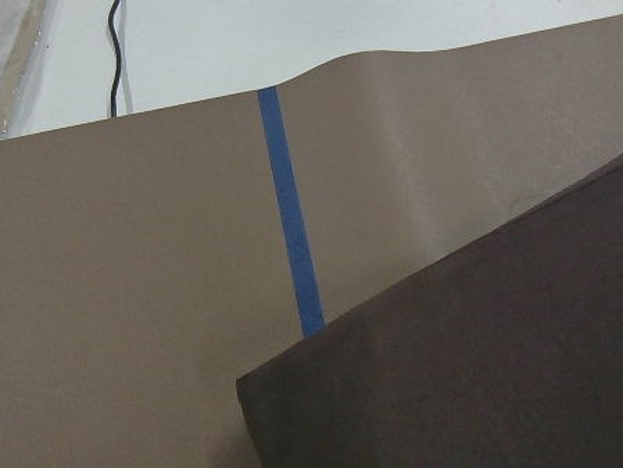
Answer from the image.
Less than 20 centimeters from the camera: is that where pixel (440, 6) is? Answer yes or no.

No

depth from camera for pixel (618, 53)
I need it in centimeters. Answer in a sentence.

I'd say 32.8 centimeters.

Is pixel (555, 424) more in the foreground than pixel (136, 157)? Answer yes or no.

Yes

